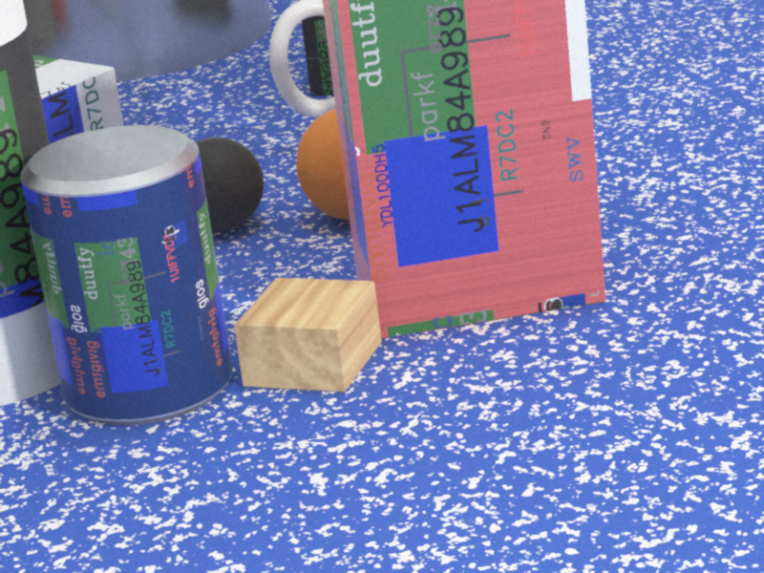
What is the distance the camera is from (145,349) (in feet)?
2.691

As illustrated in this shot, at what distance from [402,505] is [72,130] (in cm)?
39.9

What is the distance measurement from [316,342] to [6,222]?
5.55 inches

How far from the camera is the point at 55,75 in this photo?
1082 millimetres

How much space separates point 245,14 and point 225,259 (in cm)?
37.3

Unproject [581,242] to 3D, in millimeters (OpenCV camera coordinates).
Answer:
(88, -20, 886)

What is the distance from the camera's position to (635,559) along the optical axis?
0.700 m

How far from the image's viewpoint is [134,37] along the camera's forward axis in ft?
4.216

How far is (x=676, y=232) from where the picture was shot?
0.964 metres

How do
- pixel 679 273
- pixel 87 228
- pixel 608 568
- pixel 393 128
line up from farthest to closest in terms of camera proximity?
pixel 679 273 > pixel 393 128 > pixel 87 228 > pixel 608 568

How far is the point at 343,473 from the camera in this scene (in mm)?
780

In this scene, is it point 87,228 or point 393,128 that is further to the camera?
point 393,128

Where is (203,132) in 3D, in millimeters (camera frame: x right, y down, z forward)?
(-105, -91, 1182)

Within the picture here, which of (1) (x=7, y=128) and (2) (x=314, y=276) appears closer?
(1) (x=7, y=128)

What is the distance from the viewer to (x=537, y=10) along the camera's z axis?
0.842 m

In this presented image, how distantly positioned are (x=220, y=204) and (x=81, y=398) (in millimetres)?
194

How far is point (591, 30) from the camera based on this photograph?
1285 millimetres
